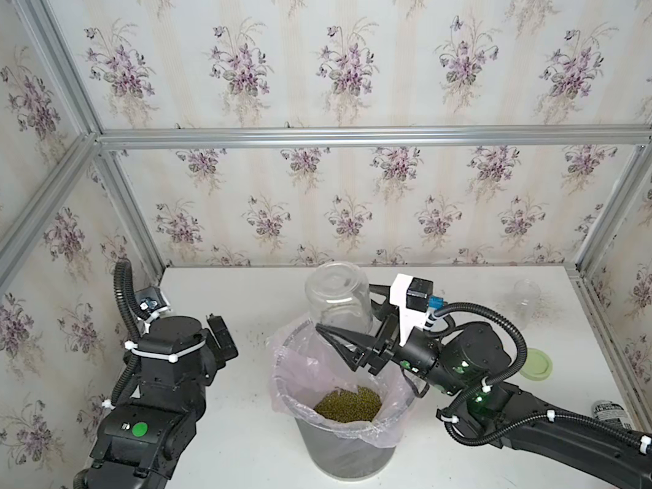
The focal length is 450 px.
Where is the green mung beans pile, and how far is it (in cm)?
(359, 404), 92.5 cm
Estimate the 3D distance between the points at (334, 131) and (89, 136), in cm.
50.7
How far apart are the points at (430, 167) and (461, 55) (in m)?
0.248
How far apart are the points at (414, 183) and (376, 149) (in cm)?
12.7
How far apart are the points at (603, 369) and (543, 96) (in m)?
0.620
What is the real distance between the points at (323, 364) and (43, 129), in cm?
67.2
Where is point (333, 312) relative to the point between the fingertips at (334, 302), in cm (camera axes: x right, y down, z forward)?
-0.4, 1.4, 4.0
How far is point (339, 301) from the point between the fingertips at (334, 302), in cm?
6.1
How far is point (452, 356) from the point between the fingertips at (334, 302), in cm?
17.4
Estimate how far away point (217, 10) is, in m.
0.808
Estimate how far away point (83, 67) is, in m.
0.864
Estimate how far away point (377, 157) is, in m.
1.044
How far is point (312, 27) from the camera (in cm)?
83.8
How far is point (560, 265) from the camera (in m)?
1.271
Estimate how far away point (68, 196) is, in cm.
83.7
